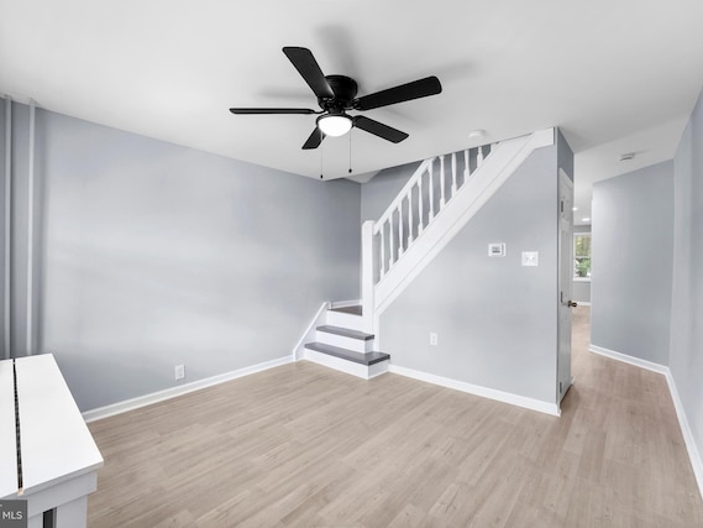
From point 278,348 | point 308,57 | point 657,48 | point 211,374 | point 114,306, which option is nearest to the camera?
point 308,57

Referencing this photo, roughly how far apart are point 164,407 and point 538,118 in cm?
389

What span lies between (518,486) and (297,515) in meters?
1.27

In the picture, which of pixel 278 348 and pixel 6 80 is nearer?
pixel 6 80

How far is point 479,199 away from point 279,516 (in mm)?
2993

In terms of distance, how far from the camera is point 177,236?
3.10m

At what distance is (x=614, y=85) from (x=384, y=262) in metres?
2.78

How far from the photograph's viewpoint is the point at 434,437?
8.23ft

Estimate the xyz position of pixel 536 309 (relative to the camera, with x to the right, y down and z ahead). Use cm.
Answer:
(162, 40, 302)

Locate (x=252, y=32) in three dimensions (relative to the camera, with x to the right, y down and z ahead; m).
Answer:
(-0.49, -1.14, 1.64)

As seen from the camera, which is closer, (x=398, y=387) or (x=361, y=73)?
(x=361, y=73)

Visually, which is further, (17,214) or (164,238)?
(164,238)

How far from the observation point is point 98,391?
8.58 feet

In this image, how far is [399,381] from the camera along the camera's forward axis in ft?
11.9

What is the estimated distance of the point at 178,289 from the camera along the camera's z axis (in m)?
3.12

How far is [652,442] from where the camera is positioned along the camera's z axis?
251cm

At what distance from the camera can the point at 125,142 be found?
2.77 m

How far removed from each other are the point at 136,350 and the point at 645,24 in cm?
395

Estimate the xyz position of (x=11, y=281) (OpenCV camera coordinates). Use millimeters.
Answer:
(-2372, 121, 2236)

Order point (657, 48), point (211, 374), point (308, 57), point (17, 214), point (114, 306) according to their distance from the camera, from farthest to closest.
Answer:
point (211, 374) > point (114, 306) > point (17, 214) > point (657, 48) > point (308, 57)

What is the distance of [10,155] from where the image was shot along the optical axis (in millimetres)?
2224

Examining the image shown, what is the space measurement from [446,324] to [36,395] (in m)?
3.20

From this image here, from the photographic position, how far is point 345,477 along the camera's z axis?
6.60 ft
